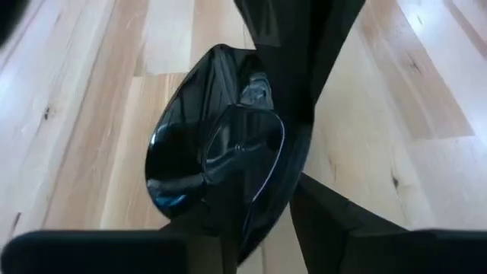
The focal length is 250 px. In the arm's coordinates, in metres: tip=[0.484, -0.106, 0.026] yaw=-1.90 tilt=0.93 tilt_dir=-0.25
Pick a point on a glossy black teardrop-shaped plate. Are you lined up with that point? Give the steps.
Glossy black teardrop-shaped plate: pixel (217, 152)
Where the gripper would land if lowered straight down: (268, 182)
Error right in the image ≈ -0.020 m
Error up in the image ≈ 0.008 m
Image right, in the arm's axes = (cos(yaw), sin(yaw)) = (cos(-1.90), sin(-1.90)) = (-0.323, -0.946)
Image up, in the arm's axes = (-sin(yaw), cos(yaw)) = (0.946, -0.323)
Move = error right × image right + error up × image up = -0.020 × (-0.323, -0.946) + 0.008 × (0.946, -0.323) = (0.014, 0.016) m
Goal = tip + move = (0.484, -0.106) + (0.014, 0.016) = (0.498, -0.090) m
Distance to move = √(0.014² + 0.016²) = 0.021 m
Lined up (within 0.02 m)? 0.021 ≥ 0.02, so no
